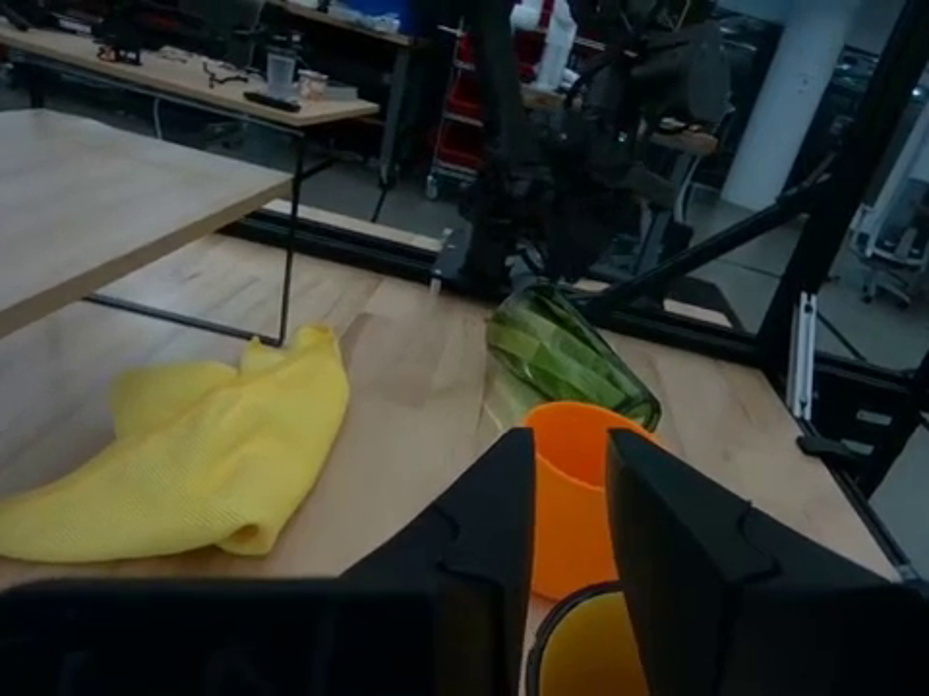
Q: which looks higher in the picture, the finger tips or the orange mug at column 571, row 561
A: In the picture, the finger tips appear higher than the orange mug at column 571, row 561.
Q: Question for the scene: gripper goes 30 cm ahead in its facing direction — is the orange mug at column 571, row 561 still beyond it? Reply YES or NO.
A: NO
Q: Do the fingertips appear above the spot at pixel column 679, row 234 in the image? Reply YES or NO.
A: NO.
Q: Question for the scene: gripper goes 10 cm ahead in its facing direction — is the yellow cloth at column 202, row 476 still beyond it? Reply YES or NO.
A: YES
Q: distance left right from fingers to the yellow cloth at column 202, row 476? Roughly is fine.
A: The lateral move that lines the hand up with the yellow cloth at column 202, row 476 is 7 in left.
